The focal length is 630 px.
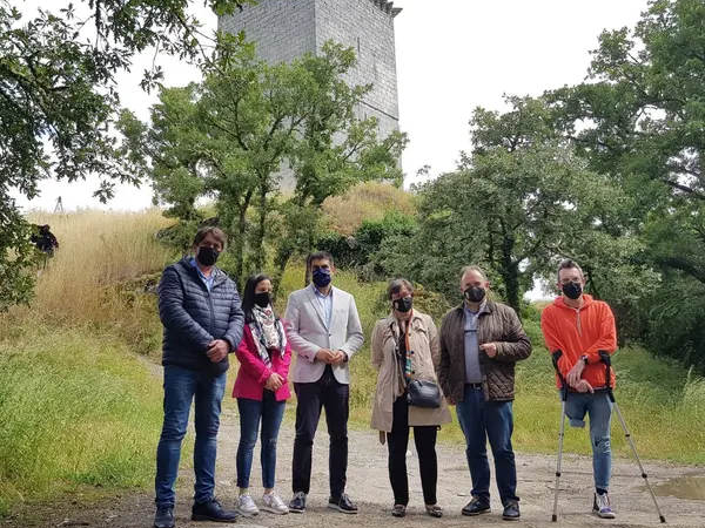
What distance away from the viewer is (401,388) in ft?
14.7

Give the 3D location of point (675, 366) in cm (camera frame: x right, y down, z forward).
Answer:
(899, 286, 1776)

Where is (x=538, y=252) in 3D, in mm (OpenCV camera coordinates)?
(4000, -243, 13599)

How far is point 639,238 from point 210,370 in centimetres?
1520

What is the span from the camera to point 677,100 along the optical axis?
17.4 metres

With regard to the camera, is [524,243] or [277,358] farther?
[524,243]

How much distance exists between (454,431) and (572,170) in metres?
6.26

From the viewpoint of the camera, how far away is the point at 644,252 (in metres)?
16.9

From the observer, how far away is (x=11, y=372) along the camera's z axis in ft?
22.9

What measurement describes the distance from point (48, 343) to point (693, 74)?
17.0 meters

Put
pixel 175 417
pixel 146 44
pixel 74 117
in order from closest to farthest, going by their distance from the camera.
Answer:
pixel 175 417
pixel 146 44
pixel 74 117

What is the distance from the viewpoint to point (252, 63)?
64.3 ft

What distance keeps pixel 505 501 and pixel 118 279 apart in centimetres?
1379

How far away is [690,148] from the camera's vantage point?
54.6 ft

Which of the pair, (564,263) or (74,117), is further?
(74,117)

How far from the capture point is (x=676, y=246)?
56.2ft

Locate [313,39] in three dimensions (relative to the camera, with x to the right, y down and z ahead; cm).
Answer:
(-199, -1138, 3160)

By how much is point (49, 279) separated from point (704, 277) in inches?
646

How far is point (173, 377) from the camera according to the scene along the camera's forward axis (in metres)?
3.90

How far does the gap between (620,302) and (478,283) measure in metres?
11.6

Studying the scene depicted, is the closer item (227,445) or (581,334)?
(581,334)

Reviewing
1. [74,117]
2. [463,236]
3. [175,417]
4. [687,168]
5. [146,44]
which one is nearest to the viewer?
[175,417]

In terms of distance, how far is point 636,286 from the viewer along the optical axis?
1312 centimetres
